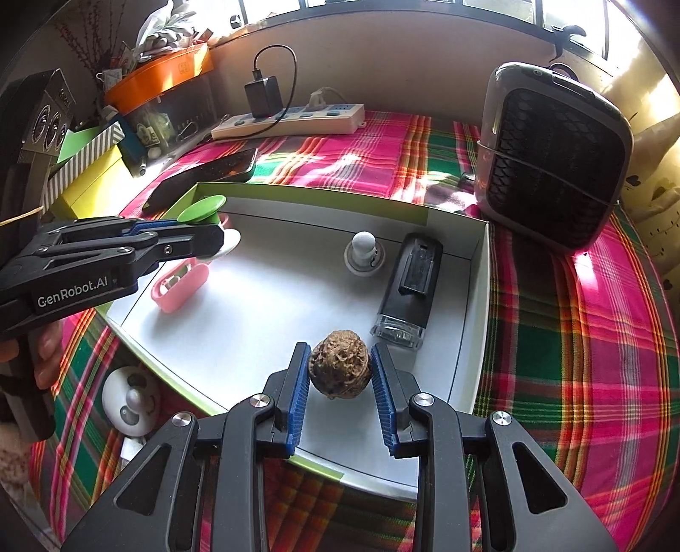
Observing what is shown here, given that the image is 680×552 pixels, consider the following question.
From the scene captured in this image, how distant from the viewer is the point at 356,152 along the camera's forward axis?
0.875 feet

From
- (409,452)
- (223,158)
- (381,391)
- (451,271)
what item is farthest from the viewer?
(223,158)

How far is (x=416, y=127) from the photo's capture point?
0.32 metres

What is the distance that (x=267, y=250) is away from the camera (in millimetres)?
188

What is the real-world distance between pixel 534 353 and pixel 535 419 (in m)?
0.04

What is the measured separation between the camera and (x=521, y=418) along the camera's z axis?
0.10 meters

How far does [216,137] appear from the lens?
0.36 meters

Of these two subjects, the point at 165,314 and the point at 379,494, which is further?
the point at 165,314

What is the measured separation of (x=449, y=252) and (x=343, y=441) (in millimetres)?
131

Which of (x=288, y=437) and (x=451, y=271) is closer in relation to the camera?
(x=288, y=437)

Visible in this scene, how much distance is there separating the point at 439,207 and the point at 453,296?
0.09m

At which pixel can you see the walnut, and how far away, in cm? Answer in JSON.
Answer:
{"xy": [339, 370], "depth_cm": 10.2}

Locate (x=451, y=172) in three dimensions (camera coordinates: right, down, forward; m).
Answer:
(0.117, -0.116, 0.234)

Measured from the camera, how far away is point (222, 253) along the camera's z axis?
14.8cm

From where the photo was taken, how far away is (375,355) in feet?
0.36

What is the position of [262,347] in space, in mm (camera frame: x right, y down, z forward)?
(-43, 36, 143)

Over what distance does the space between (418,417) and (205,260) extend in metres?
0.14

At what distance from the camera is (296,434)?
0.239 feet
